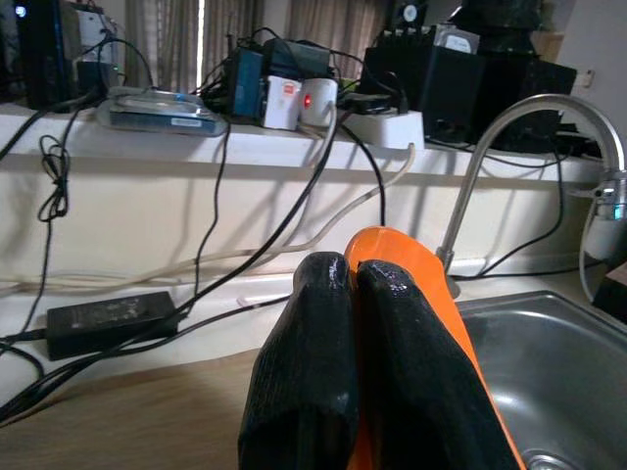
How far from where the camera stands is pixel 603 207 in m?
0.406

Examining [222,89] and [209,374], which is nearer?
[209,374]

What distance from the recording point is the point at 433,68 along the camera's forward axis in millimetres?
646

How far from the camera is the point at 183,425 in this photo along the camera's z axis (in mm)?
369

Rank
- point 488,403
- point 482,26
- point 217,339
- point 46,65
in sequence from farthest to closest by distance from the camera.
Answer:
1. point 482,26
2. point 217,339
3. point 46,65
4. point 488,403

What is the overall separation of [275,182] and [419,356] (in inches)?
19.07

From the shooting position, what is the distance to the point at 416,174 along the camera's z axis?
24.35 inches

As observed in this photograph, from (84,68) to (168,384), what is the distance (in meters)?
0.366

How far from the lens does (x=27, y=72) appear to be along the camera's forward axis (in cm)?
40.0

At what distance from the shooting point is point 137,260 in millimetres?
491

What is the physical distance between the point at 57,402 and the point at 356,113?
470mm

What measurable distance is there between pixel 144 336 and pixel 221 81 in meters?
0.345

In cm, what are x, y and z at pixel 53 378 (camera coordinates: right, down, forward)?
(-26.4, 14.6, 39.7)

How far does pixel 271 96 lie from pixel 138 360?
36.0 cm

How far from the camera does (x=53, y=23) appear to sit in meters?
0.395

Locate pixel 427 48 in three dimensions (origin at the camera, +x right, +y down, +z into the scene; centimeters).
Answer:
(18.0, -30.1, 64.2)

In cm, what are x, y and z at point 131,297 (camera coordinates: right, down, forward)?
(-22.7, 7.8, 48.7)

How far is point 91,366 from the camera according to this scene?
1.376 ft

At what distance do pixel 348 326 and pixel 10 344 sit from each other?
49.8 centimetres

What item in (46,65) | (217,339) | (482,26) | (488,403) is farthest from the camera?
(482,26)

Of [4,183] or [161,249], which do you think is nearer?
[4,183]

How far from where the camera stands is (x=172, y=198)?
1.586 ft

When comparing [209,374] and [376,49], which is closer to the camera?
[209,374]
